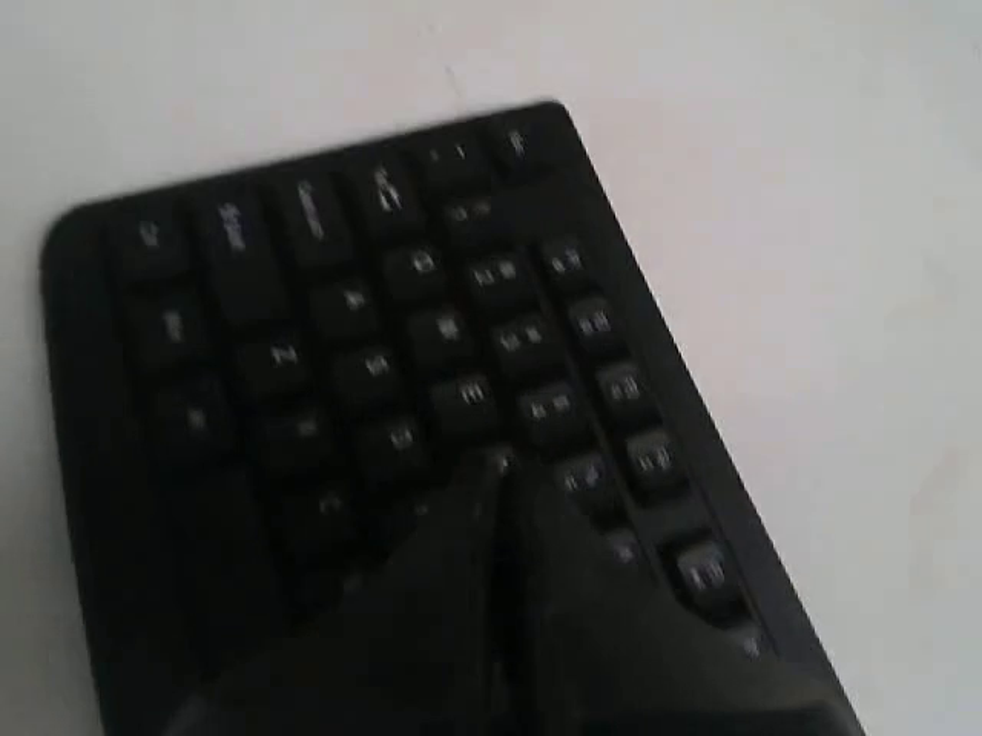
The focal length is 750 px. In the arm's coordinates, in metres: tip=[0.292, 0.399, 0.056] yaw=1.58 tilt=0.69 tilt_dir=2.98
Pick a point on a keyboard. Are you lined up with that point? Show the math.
Keyboard: at (287, 341)
Going straight down, the gripper lands at: (449, 560)
Error right in the picture ≈ -0.042 m
Error up in the picture ≈ 0.047 m
Picture right, in the arm's axes = (cos(yaw), sin(yaw)) = (cos(1.58), sin(1.58)) = (-0.009, 1.000)
Picture up, in the arm's axes = (-sin(yaw), cos(yaw)) = (-1.000, -0.009)
Move = error right * picture right + error up * picture up = -0.042 * (-0.009, 1.000) + 0.047 * (-1.000, -0.009) = (-0.047, -0.042) m
New position = tip + move = (0.292, 0.399) + (-0.047, -0.042) = (0.245, 0.357) m
Length of the move = sqrt((-0.047)^2 + (-0.042)^2) = 0.063 m
Lined up (within 0.02 m)? 0.063 >= 0.02, so no
